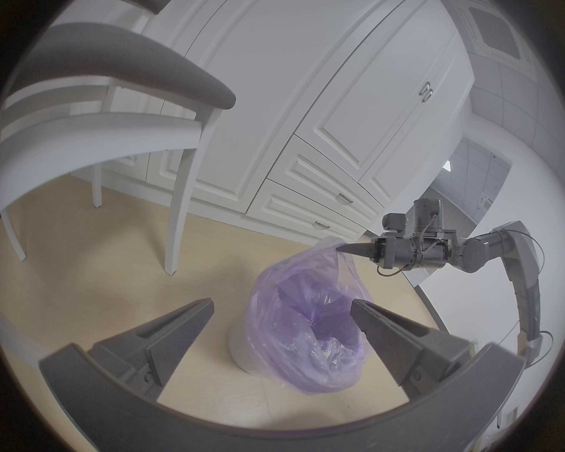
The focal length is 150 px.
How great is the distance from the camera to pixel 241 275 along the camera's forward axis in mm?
497

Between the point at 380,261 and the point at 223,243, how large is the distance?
1.680 feet

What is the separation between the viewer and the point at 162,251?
385 millimetres

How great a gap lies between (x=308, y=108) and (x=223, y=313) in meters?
0.663

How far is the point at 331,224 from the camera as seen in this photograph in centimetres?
82.2

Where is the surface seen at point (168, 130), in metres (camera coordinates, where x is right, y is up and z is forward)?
(-0.123, 0.105, 0.124)

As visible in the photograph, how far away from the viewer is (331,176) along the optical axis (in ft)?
2.004

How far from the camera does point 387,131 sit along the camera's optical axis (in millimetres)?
514

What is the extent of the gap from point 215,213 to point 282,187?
11.52 inches

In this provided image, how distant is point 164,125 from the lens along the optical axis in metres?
0.115

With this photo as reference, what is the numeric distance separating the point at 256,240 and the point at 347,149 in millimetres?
546

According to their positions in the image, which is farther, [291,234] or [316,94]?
[291,234]

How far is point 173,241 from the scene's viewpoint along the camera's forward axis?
11.22 inches

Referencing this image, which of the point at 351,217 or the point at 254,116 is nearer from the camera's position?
the point at 254,116

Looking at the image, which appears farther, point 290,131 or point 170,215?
point 290,131

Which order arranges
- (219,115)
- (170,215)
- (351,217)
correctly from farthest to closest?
(351,217) > (170,215) > (219,115)

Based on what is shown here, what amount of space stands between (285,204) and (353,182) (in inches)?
13.51

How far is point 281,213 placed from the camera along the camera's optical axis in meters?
0.678

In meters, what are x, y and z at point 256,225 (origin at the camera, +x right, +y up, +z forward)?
(-0.118, 0.005, 0.696)

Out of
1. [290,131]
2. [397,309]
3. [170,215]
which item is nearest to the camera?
[170,215]

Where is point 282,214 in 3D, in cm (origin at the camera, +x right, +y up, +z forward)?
(0.5, 5.5, 68.5)

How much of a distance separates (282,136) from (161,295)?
577 millimetres

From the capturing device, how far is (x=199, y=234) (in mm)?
519
